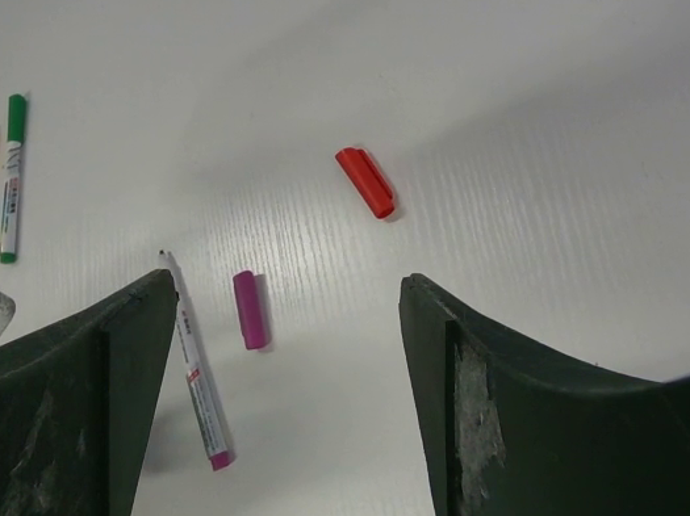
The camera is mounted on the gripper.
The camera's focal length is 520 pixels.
> If the two objects were slid sideways until they lined up along the camera's line of sight, which would be blocked from view, the red cap @ <354, 159> or the stubby green plastic cap @ <17, 107>?
The stubby green plastic cap
> Is it accurate to tell a viewer of this photo that the stubby green plastic cap @ <17, 107> sits on the right side of the magenta cap @ <251, 322>?
No
> If the camera were pointing due north, would the red cap @ <354, 159> be east or west of the stubby green plastic cap @ <17, 107>?
East
> Rebuilding this photo as paper cutout layers, should the magenta cap @ <251, 322> be placed behind the stubby green plastic cap @ <17, 107>?
No
